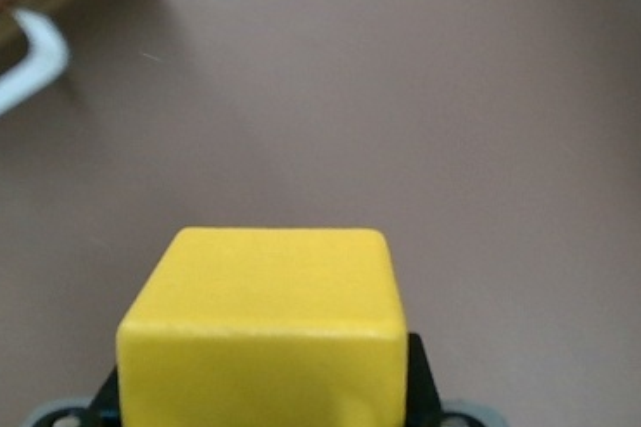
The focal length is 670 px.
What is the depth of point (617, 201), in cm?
56.9
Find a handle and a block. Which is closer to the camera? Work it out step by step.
Handle: pixel (49, 54), depth ≈ 35.1 cm
Block: pixel (263, 337), depth ≈ 11.8 cm
Comparison: 11.8 < 35.1
Closer: block
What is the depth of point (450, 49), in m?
0.539
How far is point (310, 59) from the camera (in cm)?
52.2
